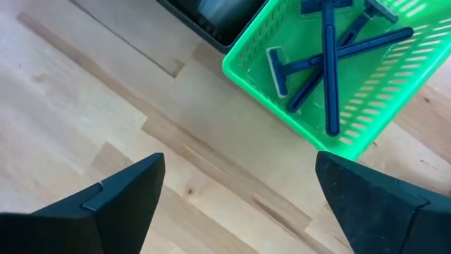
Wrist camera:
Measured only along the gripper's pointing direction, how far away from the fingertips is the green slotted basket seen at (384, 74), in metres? 0.095
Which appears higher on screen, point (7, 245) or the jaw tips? the jaw tips
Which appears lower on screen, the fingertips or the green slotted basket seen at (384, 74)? the fingertips
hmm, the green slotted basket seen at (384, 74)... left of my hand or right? right
